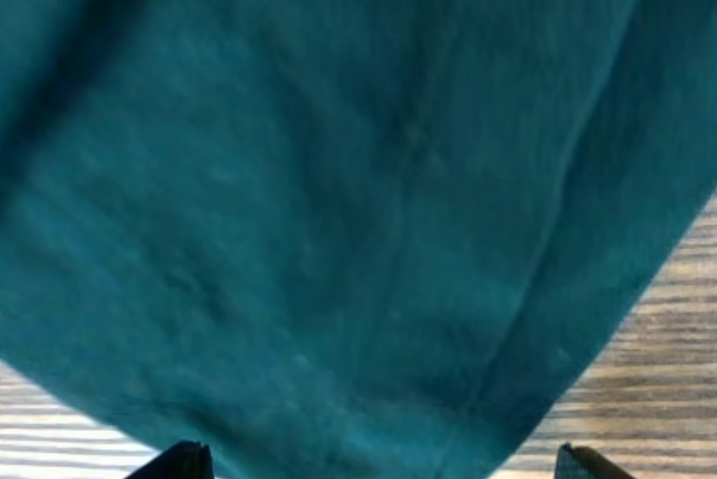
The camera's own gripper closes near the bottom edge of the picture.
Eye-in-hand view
Q: Compute the lateral displacement of the fabric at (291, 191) from the center of the fingertips. Use cm. Reply in plain English.
A: Probably 1.5 centimetres left.
Q: how far ahead of the gripper tips is the fabric along its axis
Use cm. Reply in plain English.
A: 1.9 centimetres or so.
Q: How much do I need to move up or down, in my own frame, to center the gripper on the fabric? Use cm. Reply in plain English.
A: Estimate: 4.3 centimetres up.
